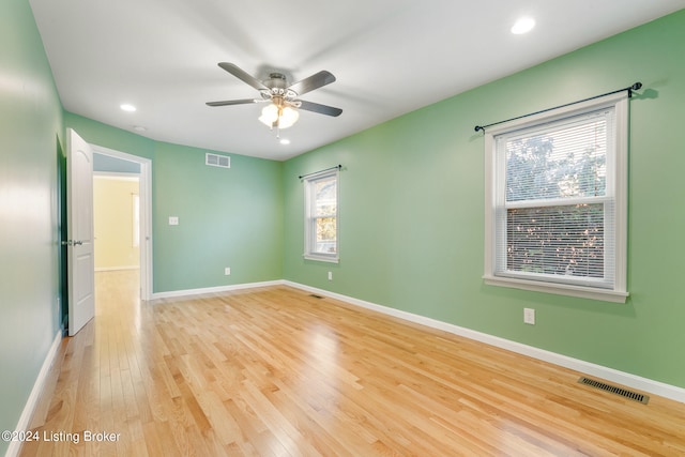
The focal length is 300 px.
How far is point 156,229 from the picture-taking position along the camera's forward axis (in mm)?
4758

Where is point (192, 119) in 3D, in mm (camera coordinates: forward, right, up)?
(3805, -1923, 1396)

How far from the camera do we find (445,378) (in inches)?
87.5

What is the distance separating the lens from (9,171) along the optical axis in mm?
1526

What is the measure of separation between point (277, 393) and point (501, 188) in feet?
8.50

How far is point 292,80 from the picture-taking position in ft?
9.22

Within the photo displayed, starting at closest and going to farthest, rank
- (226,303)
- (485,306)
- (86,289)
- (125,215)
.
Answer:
(485,306)
(86,289)
(226,303)
(125,215)

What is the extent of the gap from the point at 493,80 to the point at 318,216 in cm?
329

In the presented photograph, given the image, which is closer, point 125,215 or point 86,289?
point 86,289

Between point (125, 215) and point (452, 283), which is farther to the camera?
point (125, 215)

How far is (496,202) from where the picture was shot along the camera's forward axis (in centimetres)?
285

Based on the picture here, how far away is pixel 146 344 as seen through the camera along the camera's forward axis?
9.50 ft

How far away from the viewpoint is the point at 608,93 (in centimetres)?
219

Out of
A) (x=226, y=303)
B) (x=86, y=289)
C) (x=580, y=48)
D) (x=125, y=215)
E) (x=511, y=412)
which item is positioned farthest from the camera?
(x=125, y=215)

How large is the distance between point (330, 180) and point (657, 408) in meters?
4.33

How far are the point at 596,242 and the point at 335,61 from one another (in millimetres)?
2532

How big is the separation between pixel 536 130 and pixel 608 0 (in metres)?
0.93

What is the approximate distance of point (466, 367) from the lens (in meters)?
2.39

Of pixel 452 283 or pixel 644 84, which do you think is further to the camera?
pixel 452 283

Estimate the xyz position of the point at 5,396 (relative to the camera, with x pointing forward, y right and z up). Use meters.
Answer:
(1.40, -1.59, -0.79)

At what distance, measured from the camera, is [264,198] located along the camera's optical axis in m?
5.89

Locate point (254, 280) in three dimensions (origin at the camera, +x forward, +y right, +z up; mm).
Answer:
(5734, -1702, -1011)

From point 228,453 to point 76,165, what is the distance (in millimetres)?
3469
